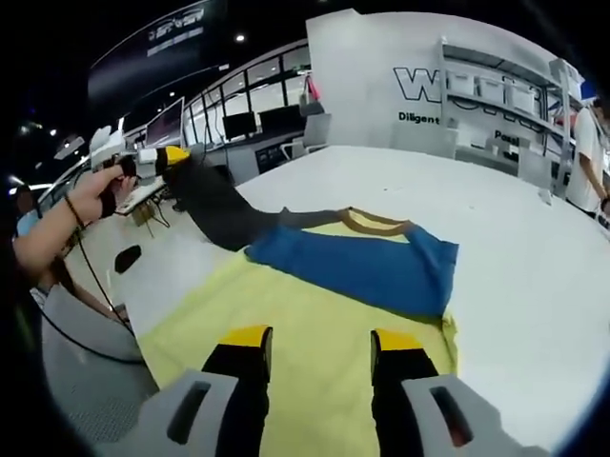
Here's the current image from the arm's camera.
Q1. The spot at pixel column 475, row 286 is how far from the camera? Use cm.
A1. Roughly 20.9 cm from the viewpoint.

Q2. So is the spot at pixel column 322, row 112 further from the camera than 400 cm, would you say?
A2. no

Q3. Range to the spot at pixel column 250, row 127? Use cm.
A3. 257.8 cm from the camera.

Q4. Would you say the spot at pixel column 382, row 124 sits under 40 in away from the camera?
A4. no

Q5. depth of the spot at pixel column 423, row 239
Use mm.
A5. About 299 mm.

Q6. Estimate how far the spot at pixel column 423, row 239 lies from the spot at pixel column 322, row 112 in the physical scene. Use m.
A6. My estimate is 2.562 m.

